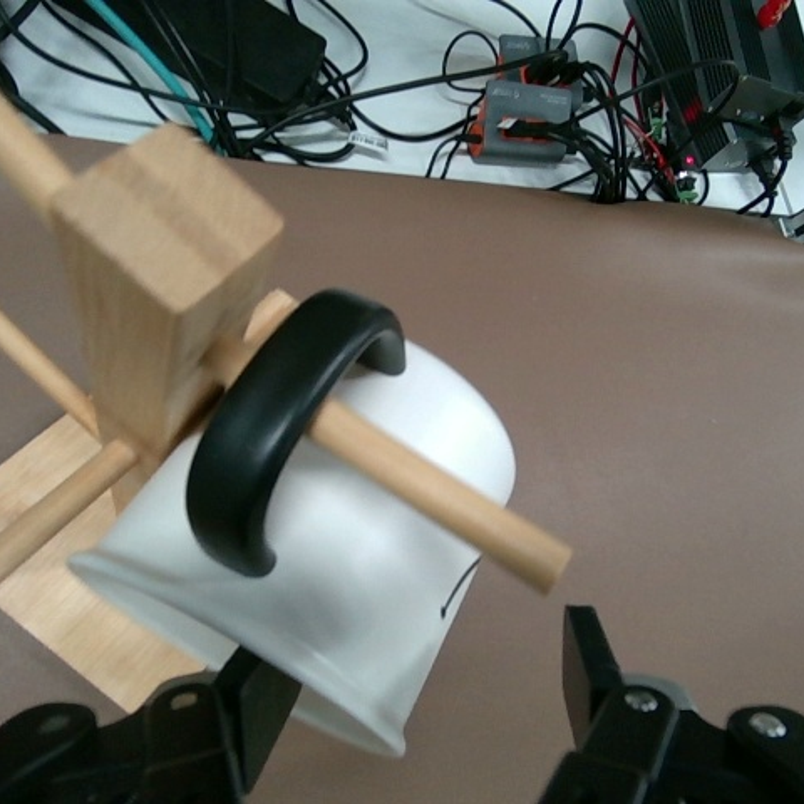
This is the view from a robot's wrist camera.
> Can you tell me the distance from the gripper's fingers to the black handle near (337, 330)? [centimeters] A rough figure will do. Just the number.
9
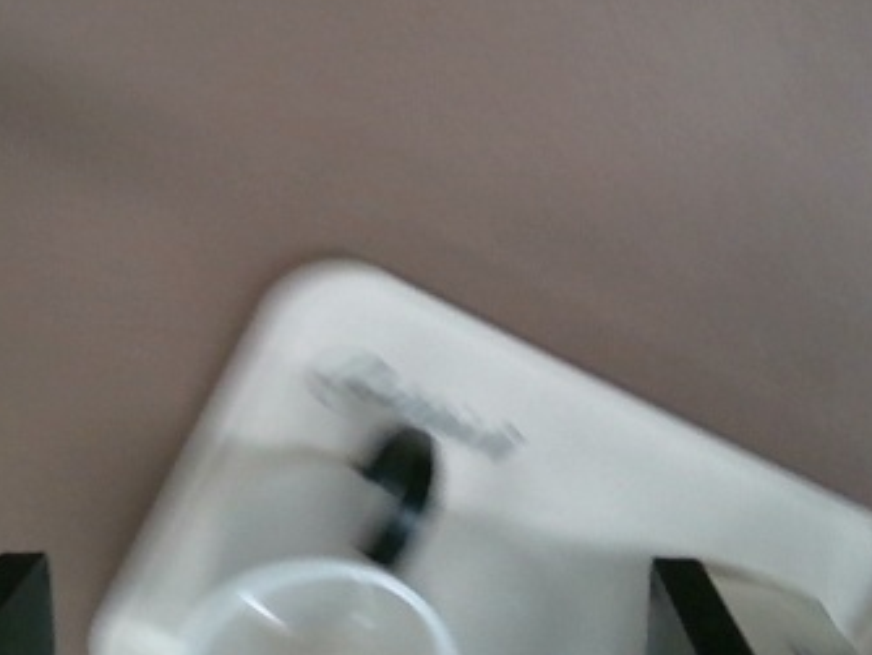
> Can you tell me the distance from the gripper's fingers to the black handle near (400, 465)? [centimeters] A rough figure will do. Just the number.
24
